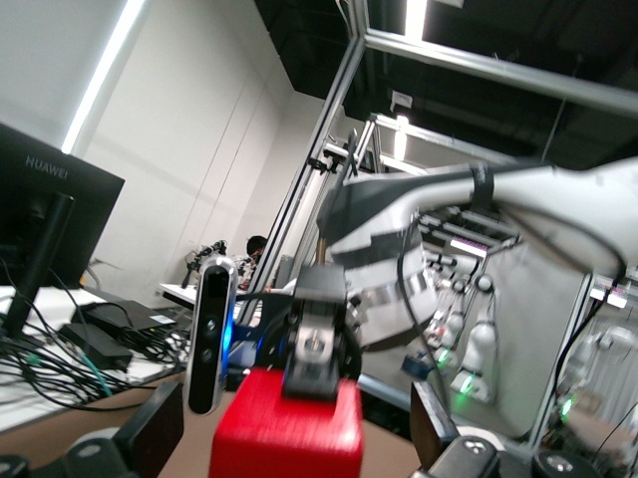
Q: In the wrist camera, up or down from the end effector centerline, how far is the red block at (x=271, y=435)? [metres] Format: JSON Use signs: + is down.
A: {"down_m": 0.047}
Q: the depth at the red block at (x=271, y=435)? [metres] Format: JSON
A: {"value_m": 0.211}
